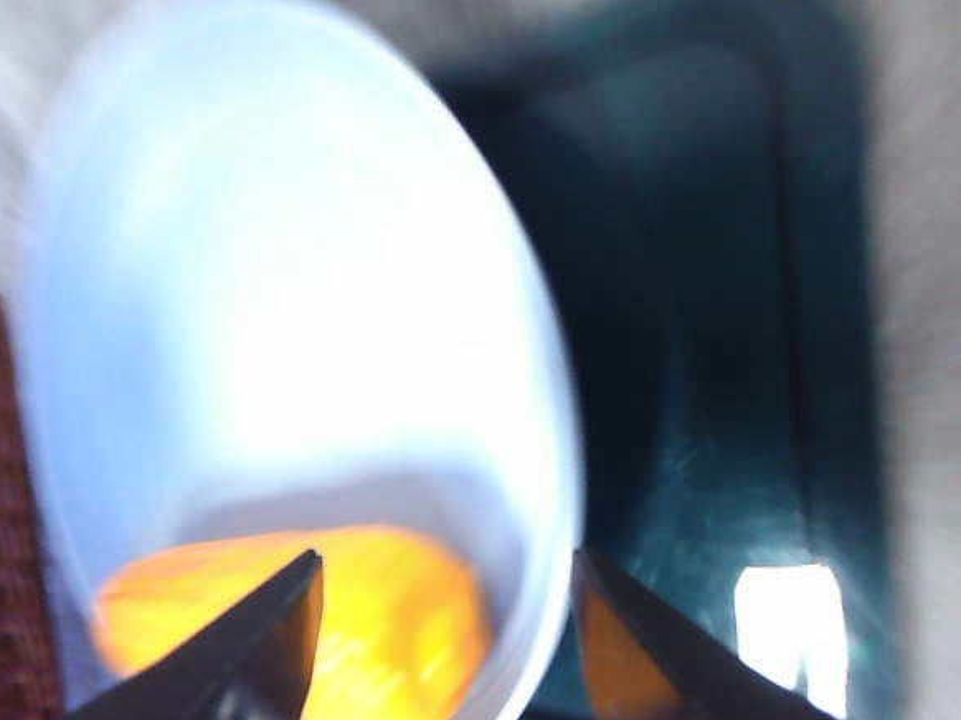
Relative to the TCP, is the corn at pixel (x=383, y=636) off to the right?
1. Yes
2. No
2
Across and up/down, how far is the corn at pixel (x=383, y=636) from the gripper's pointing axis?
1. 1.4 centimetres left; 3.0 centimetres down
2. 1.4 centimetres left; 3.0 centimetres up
1
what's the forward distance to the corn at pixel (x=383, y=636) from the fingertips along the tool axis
2.1 centimetres
